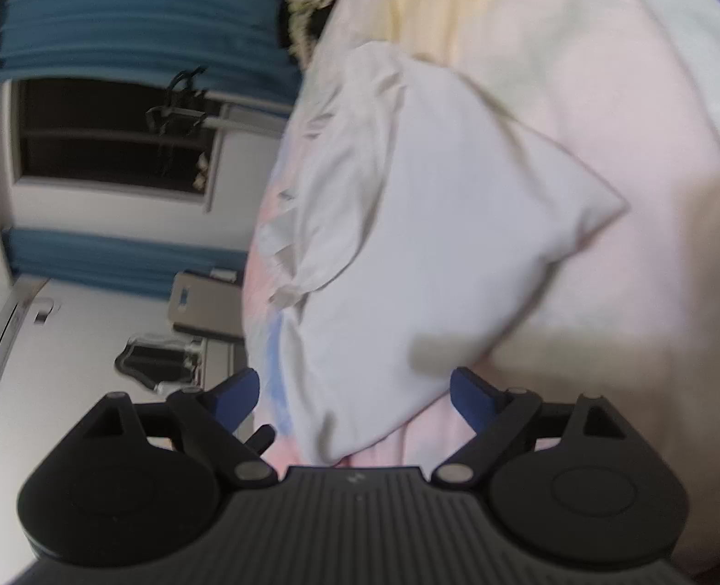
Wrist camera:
### how about the point at column 138, row 211, is it farther than 10 ft from the camera
Format: JSON
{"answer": false}

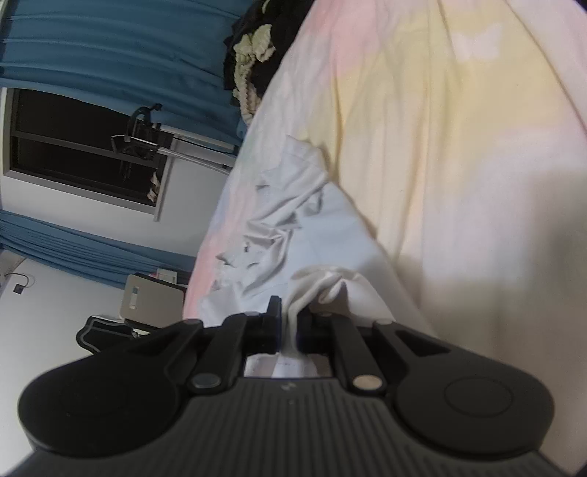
### how about the point at column 139, row 68, is it farther than 2 ft from the camera
Format: JSON
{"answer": true}

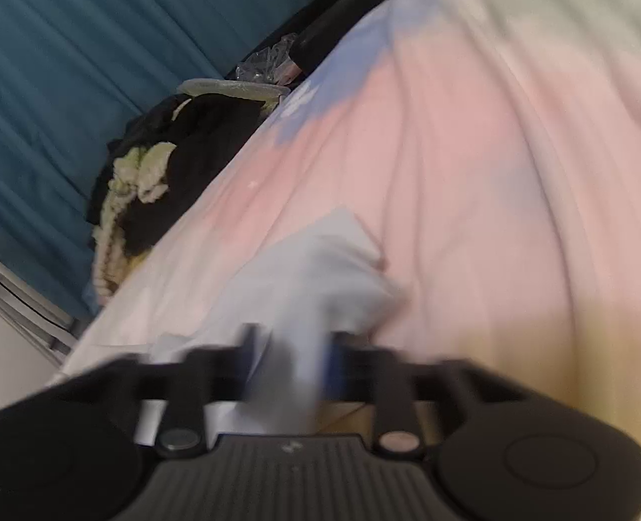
### how about the point at column 124, row 148, is it farther than 7 ft from the camera
Format: JSON
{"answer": false}

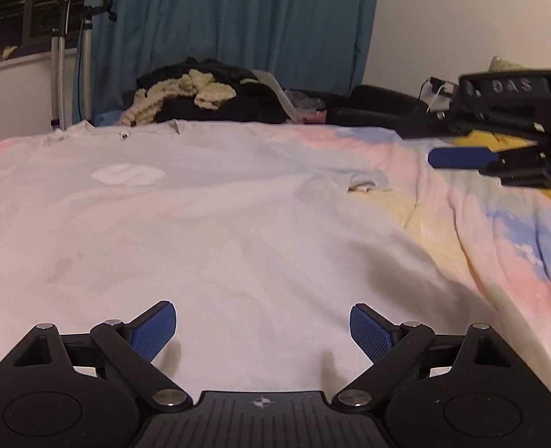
### how about the point at column 126, row 221, is it farther than 0.41 ft from the camera
Format: JSON
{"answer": true}

